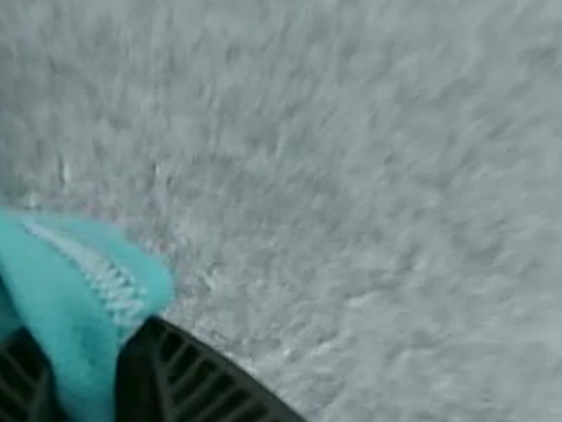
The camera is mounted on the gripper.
Operator: Please determine whether the surface at (103, 417) is closer to the camera than the surface at (497, 284). Write 1 for yes and 0 for no.
Robot: 1
Operator: Camera-to-surface at (539, 309) range? Answer in a sentence.
Robot: The depth of the surface at (539, 309) is 11.5 inches.
Operator: How far is the surface at (82, 401) from where the picture was taken? Answer in a sentence.
Robot: From the lens, the surface at (82, 401) is about 4.6 inches away.
Operator: Work out how far the surface at (80, 156) is from the camera's viewpoint. Answer in a sentence.
Robot: Relative to the camera, the surface at (80, 156) sits at a depth of 10.7 inches.
Operator: From the camera, how far is the surface at (149, 201)? Answer in a sentence.
Robot: In this image, the depth of the surface at (149, 201) is roughly 10.7 inches.
Operator: I need to know if the surface at (378, 9) is closer than 20 inches to the camera. Write 1 for yes and 0 for no.
Robot: 1
Operator: Tell me the distance between the surface at (497, 284) and the surface at (149, 201). Answer in a sentence.
Robot: The surface at (497, 284) and the surface at (149, 201) are 4.8 inches apart.
